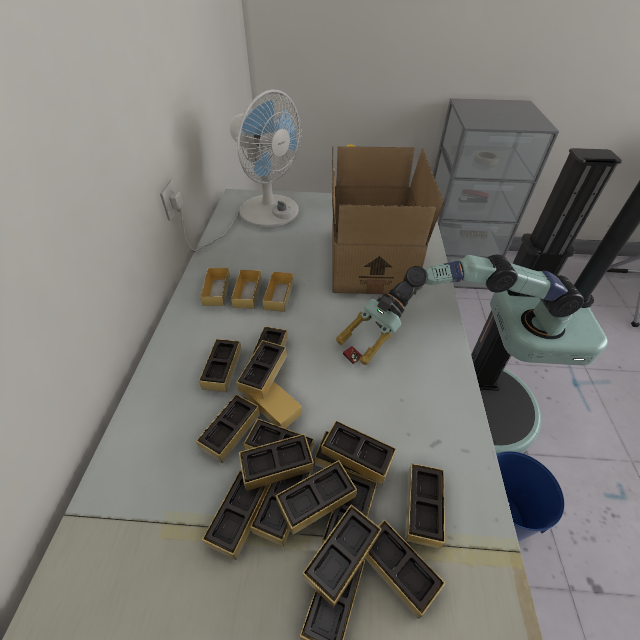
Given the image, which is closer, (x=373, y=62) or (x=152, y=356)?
(x=152, y=356)

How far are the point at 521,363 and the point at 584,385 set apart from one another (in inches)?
10.87

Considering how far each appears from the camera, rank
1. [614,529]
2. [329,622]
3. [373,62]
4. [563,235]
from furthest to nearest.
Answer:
[373,62], [614,529], [563,235], [329,622]

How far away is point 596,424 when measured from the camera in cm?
165.3

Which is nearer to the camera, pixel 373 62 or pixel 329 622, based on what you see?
pixel 329 622

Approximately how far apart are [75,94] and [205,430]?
0.670 metres

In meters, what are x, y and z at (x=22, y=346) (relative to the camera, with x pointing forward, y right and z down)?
(0.619, -0.474, 0.042)

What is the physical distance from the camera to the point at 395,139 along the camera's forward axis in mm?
2077

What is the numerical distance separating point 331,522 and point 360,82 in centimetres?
195.7

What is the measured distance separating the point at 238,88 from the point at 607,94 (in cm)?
174.5

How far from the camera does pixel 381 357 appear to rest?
0.945 m

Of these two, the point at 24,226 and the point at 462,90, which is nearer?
the point at 24,226

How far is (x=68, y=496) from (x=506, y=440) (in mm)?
1318

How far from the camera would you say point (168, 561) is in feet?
2.113

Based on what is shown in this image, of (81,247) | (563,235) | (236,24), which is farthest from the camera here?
(236,24)

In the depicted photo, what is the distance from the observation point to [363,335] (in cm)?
99.4

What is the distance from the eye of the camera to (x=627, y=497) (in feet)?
4.741

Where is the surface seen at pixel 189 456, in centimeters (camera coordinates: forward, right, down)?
(76.9, -25.9, 27.0)

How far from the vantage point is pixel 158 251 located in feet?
3.479

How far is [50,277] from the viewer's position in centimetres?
67.0

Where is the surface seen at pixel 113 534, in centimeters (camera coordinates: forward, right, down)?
(67.2, -35.7, 37.1)

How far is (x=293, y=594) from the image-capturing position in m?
0.614

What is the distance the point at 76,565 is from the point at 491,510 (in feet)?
2.351
